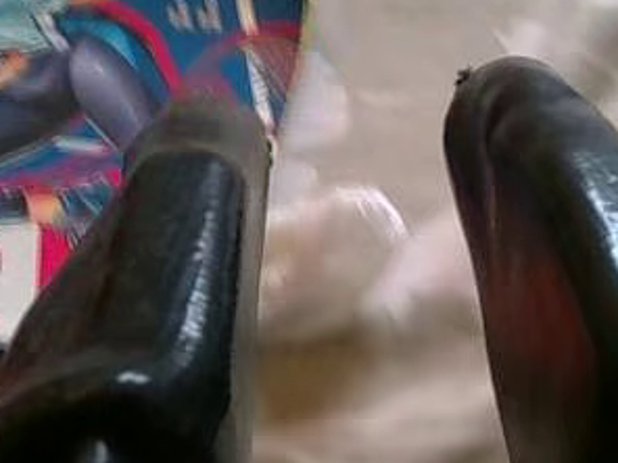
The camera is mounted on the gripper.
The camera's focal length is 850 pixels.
**What distance separates pixel (209,5) from pixel (441,372)?
[A] 9 in [B] 6 in [C] 12 in**
[B]

**Tell me which of pixel (560,211) and pixel (209,5) sits nearer to the lens.
[A] pixel (560,211) [B] pixel (209,5)**
[A]

**Depth of pixel (362,270) from the viewer?
[A] 10 in [B] 18 in [C] 6 in [D] 32 in**
[A]

**does the camera sit more than 4 in from pixel (593,128)
[A] Yes [B] No**
[B]

